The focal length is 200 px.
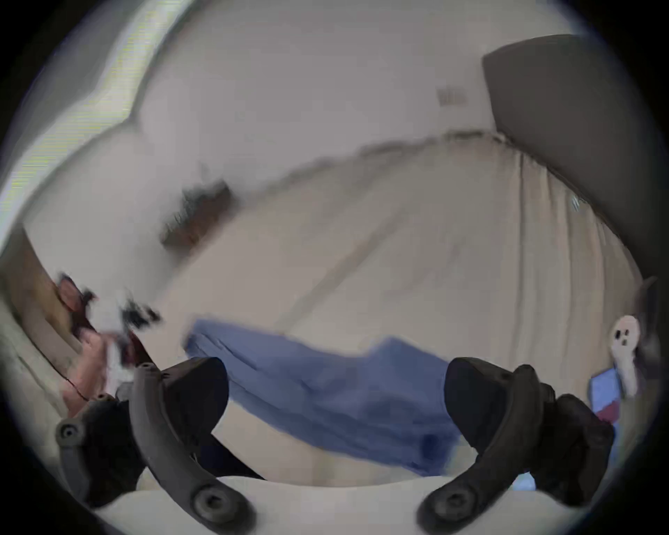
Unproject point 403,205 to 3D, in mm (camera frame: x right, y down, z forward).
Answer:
(207, -186, 551)

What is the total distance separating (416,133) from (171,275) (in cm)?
280.9

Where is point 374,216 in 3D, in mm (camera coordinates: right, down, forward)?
(119, -153, 570)

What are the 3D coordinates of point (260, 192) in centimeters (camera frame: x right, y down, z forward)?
(-68.4, -69.3, 166.2)

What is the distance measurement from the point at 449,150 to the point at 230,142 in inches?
64.81

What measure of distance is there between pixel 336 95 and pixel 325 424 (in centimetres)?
147.2

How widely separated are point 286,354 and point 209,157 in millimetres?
2015

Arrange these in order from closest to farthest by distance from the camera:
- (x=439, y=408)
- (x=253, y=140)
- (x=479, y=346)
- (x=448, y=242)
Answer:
(x=439, y=408)
(x=479, y=346)
(x=448, y=242)
(x=253, y=140)

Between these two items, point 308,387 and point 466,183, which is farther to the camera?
point 466,183

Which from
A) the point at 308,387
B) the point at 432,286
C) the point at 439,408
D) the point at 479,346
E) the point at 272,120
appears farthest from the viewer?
the point at 272,120

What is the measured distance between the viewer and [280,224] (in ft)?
2.762

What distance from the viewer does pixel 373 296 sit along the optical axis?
0.365m

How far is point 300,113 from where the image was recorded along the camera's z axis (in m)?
1.066

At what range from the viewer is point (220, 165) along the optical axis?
1.525 m

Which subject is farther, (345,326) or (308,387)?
(345,326)

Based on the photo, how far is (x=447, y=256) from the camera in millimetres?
353

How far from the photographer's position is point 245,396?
304mm

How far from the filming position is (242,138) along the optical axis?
4.203 ft

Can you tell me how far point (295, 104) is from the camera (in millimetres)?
1019

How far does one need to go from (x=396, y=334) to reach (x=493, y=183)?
1.873 feet

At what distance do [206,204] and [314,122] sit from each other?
3.882 ft

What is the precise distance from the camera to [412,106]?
853 mm

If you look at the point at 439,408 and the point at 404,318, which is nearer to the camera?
the point at 439,408
